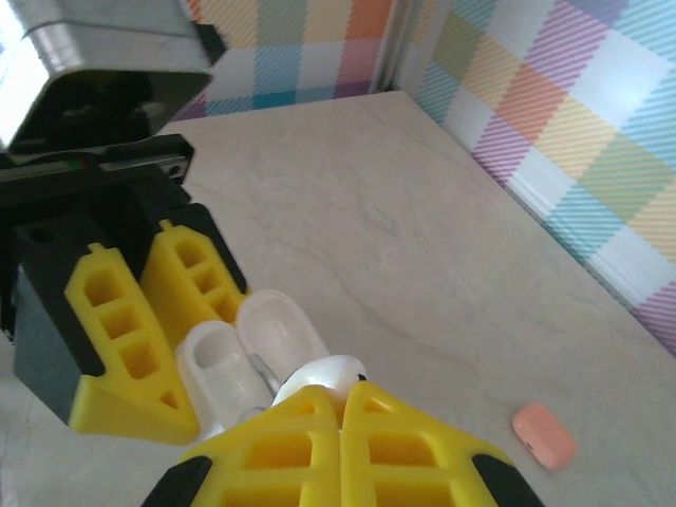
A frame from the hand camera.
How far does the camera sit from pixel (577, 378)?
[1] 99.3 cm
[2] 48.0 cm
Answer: 2
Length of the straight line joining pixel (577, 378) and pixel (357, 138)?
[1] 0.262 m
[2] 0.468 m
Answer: 2
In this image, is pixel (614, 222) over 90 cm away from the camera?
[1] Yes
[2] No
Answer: 2
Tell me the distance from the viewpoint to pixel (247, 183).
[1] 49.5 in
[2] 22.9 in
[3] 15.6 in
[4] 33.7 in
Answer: 2
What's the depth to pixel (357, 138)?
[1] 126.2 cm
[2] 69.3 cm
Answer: 2
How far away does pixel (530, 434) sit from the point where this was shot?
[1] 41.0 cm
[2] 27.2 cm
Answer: 1
